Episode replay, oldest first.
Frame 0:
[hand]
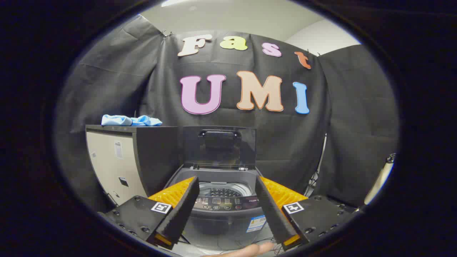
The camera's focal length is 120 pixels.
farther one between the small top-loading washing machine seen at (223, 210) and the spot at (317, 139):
the spot at (317, 139)
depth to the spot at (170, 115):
702 millimetres
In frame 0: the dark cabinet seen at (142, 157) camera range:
237 millimetres
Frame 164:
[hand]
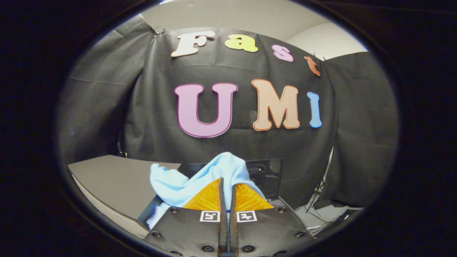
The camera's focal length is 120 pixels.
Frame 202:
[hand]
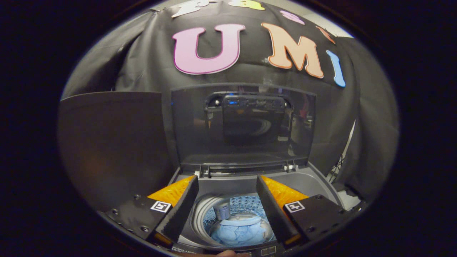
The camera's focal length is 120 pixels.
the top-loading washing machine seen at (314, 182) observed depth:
208 millimetres
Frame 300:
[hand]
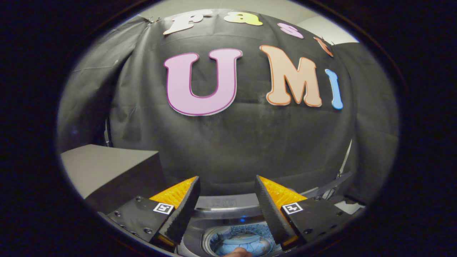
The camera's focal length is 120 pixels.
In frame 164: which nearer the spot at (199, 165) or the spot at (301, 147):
the spot at (199, 165)
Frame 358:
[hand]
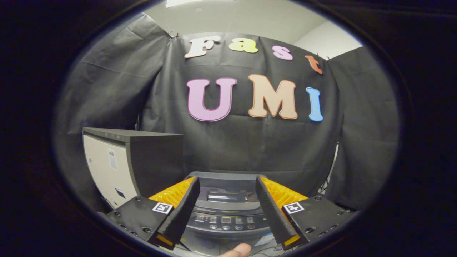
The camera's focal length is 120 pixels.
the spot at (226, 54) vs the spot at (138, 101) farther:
the spot at (226, 54)
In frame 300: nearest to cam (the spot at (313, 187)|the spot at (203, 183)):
the spot at (203, 183)
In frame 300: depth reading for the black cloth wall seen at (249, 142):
442 millimetres
